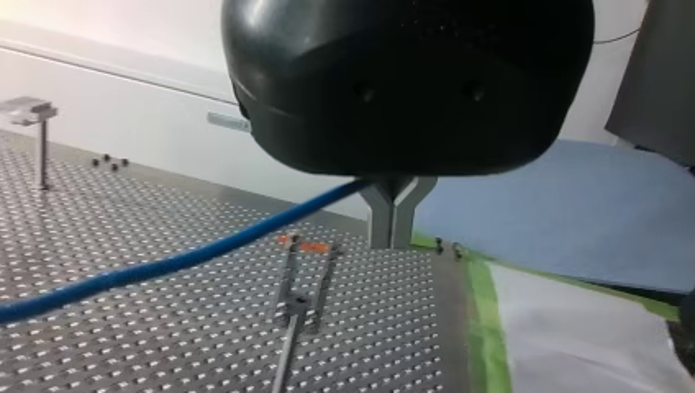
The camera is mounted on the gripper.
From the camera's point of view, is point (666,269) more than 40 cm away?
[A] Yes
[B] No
A

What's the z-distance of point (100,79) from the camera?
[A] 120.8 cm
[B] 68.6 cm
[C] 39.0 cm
A

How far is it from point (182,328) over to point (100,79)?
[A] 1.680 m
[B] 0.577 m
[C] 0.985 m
C

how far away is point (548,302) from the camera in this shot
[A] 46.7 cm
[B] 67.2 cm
B

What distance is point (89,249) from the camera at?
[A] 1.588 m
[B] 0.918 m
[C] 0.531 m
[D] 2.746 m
C

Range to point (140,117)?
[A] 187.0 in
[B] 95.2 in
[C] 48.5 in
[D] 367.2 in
C

